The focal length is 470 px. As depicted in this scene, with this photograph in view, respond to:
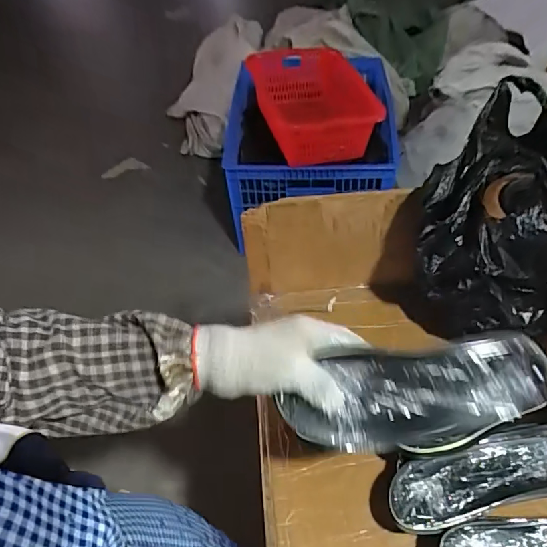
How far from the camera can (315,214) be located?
0.709 m

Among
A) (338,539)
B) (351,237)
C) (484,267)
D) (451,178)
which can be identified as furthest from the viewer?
(351,237)

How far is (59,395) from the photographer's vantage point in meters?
0.397

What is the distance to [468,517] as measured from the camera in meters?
0.484

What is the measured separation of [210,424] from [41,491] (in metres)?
1.048

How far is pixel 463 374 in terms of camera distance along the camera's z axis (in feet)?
1.251

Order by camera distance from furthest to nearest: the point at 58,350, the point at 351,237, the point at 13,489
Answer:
1. the point at 351,237
2. the point at 58,350
3. the point at 13,489

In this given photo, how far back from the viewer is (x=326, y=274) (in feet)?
2.573

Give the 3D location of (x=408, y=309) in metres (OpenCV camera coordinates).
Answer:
(0.233, 0.066, 0.785)

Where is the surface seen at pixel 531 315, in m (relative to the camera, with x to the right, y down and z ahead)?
(0.360, 0.060, 0.630)

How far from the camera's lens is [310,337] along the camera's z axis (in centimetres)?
41.4

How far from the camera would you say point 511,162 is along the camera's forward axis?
2.363ft

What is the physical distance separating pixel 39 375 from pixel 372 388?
11.15 inches

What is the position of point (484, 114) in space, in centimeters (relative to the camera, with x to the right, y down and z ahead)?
(30.0, -21.8, 69.0)

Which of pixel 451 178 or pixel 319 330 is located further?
pixel 451 178

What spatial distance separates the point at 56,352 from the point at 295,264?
0.445m

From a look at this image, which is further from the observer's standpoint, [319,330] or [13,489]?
[319,330]

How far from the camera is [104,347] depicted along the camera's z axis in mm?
397

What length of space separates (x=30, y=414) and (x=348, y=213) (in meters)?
0.498

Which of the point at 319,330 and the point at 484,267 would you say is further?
the point at 484,267

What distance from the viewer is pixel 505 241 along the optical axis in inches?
23.34

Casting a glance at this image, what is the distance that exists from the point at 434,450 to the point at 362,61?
2358 mm

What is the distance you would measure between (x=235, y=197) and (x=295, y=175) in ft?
0.835
